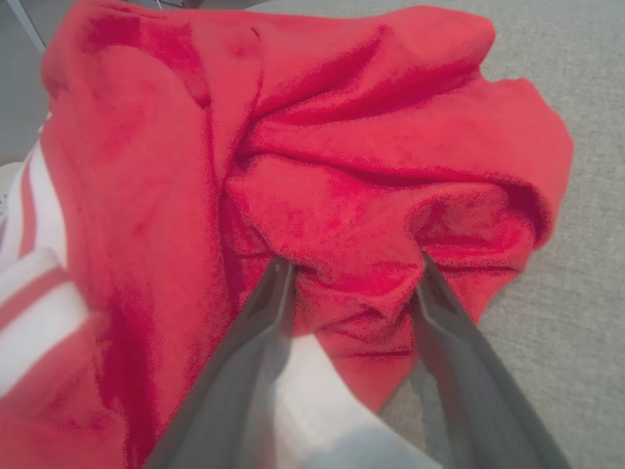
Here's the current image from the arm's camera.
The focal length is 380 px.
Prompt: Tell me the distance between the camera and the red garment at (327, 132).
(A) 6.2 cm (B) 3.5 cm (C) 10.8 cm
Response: (C) 10.8 cm

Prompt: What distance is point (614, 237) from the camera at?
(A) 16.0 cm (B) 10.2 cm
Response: (B) 10.2 cm

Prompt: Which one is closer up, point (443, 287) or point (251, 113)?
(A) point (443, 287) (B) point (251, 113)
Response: (A) point (443, 287)

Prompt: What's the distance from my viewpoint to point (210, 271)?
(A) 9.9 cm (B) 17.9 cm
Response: (A) 9.9 cm

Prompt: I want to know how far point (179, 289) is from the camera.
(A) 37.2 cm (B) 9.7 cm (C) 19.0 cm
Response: (B) 9.7 cm

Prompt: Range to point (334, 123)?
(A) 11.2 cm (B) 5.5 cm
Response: (A) 11.2 cm

